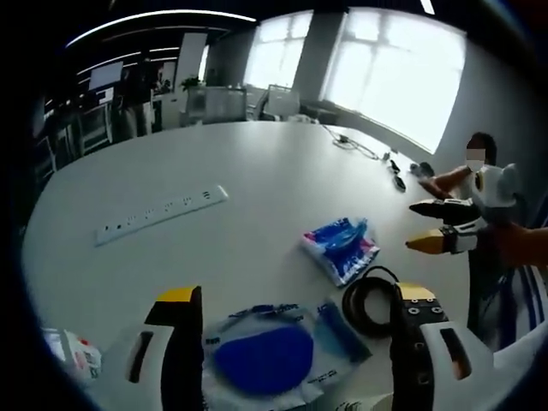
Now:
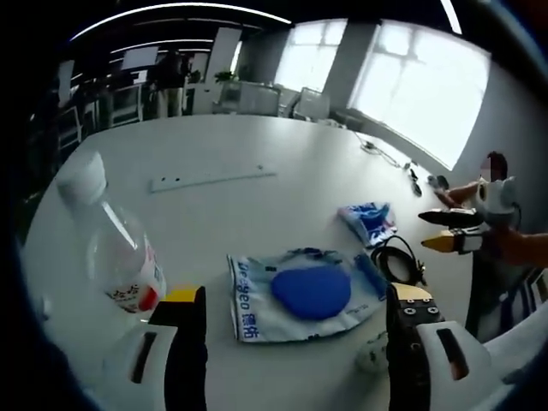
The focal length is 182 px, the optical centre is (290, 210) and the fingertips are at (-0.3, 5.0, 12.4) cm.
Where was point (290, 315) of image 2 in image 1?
[238, 393]
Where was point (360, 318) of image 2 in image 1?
[326, 387]
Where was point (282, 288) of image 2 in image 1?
[227, 363]
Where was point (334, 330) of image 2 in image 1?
[293, 404]
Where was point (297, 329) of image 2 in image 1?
[248, 406]
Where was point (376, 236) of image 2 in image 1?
[350, 267]
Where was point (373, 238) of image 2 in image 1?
[347, 271]
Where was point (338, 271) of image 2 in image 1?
[298, 331]
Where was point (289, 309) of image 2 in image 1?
[237, 387]
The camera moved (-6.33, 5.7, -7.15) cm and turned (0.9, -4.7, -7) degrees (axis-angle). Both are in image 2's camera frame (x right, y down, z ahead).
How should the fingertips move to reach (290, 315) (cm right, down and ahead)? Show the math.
Same point in image 1: (238, 393)
Lens distortion: too large to triangulate
Depth by eye ≈ 17.9 cm
Right of the camera ≈ 0.0 cm
Down from the camera ≈ 11.7 cm
From the fingertips = (right, down, depth) - fingertips = (0.0, 11.7, 17.9) - (-0.3, 5.0, 12.4) = (0.3, 6.7, 5.5) cm
Between the fingers? no
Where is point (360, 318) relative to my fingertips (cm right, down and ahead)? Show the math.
Same point in image 1: (326, 387)
Lens distortion: too large to triangulate
Depth by eye ≈ 18.6 cm
Right of the camera ≈ 8.7 cm
Down from the camera ≈ 13.3 cm
From the fingertips = (right, down, depth) - fingertips = (8.7, 13.3, 18.6) - (-0.3, 5.0, 12.4) = (9.0, 8.3, 6.2) cm
Between the fingers? no
